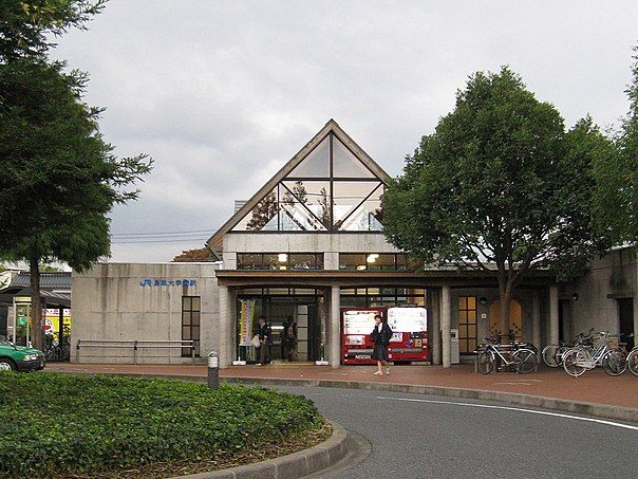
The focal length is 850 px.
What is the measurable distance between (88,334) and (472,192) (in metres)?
16.1

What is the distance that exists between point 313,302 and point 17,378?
56.9ft

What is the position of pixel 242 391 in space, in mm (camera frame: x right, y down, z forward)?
(-1097, 2181, 12089)

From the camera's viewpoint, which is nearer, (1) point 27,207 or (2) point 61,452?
(2) point 61,452

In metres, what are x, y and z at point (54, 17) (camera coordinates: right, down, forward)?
(-3.15, -2.64, 10.15)

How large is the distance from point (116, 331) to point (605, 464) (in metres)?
25.7

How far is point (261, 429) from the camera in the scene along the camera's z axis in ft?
28.8

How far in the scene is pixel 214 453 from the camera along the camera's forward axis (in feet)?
26.0

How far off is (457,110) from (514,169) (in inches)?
99.9

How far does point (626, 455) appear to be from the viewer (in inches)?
372

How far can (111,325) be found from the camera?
1267 inches

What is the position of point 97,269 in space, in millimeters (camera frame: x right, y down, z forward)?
(-8438, 1130, 32265)

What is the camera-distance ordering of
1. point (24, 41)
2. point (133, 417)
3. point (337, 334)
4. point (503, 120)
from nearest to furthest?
point (133, 417) → point (24, 41) → point (503, 120) → point (337, 334)

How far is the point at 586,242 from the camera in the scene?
25.4 m

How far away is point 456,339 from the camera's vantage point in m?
31.1

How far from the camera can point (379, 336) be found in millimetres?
24290

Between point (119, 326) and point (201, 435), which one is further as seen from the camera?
point (119, 326)

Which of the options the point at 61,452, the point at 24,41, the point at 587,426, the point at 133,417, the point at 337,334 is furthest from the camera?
the point at 337,334

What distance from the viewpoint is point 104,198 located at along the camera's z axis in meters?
11.4

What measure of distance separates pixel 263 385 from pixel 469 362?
41.1 feet

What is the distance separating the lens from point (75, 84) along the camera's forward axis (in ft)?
36.7

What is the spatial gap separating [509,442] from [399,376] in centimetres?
1310

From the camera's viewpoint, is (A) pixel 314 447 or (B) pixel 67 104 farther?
(B) pixel 67 104
